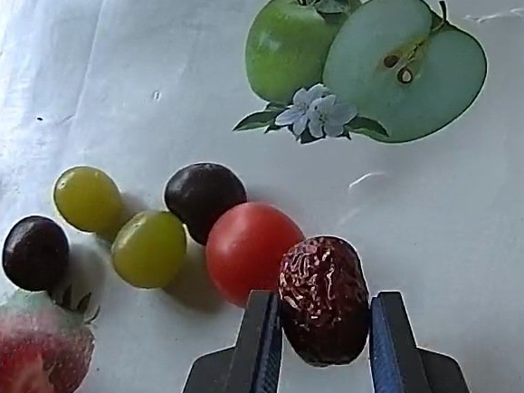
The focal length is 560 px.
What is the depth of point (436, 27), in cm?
19.5
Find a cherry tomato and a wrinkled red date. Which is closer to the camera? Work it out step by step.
Cherry tomato: pixel (248, 242), depth ≈ 15.2 cm
Wrinkled red date: pixel (323, 286), depth ≈ 12.1 cm
Compare the depths: 12.1 < 15.2
Closer to the camera: wrinkled red date
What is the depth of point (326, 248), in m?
0.126
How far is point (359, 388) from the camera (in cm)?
14.4
